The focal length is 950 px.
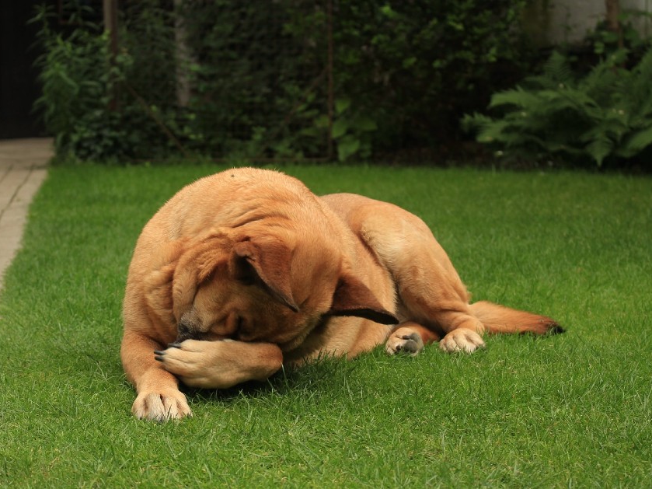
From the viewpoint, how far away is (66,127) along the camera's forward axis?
13.1 metres

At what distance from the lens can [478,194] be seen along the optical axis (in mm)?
9917

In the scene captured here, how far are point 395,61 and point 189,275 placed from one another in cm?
1028

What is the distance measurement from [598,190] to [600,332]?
18.0 ft

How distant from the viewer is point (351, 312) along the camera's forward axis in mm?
3451

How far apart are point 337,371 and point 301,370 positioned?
16 cm

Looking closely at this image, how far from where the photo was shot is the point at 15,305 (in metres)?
5.32

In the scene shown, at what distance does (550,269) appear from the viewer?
6335 mm

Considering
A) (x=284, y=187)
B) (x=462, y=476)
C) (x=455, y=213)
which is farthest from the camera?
(x=455, y=213)

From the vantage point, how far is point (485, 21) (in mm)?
13036

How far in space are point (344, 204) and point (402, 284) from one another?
0.57 m

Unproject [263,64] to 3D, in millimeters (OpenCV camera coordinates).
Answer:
(-859, -2492, 13155)

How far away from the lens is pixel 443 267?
16.0 feet

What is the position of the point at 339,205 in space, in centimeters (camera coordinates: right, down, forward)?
(7, -20, 498)

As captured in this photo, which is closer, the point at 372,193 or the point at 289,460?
the point at 289,460

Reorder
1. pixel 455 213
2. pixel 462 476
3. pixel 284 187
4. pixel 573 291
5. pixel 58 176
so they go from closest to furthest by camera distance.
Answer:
pixel 462 476 → pixel 284 187 → pixel 573 291 → pixel 455 213 → pixel 58 176

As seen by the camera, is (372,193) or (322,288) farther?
(372,193)

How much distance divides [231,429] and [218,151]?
10096 millimetres

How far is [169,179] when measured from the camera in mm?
10887

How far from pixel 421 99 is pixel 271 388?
10287 mm

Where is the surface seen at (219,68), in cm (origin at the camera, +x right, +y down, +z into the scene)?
(-146, -242, 1304)

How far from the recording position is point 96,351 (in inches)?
173

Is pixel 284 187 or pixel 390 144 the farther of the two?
pixel 390 144
